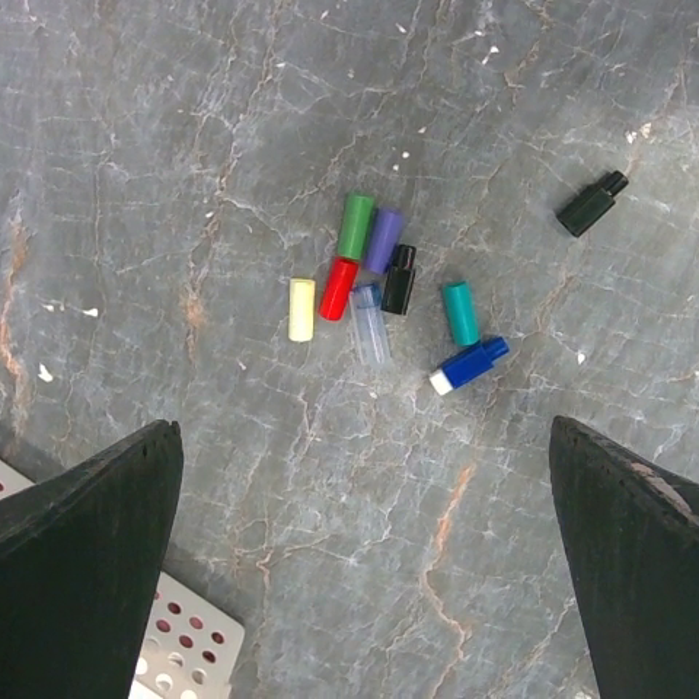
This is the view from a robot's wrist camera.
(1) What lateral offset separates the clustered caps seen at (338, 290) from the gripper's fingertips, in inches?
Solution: Left: 0.5 in.
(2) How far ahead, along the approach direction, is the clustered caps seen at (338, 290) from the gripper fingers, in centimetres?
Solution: 14.1 cm.
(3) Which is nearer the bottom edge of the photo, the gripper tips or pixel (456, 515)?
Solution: Pixel (456, 515).
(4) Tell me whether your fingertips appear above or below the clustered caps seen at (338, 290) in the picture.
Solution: Below.
